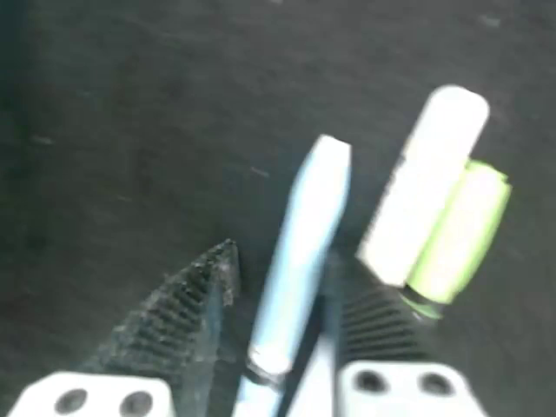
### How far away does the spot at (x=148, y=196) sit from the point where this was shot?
5.0 inches

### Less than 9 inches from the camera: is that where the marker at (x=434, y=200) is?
yes

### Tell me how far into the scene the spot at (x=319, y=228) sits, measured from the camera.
5.0 inches

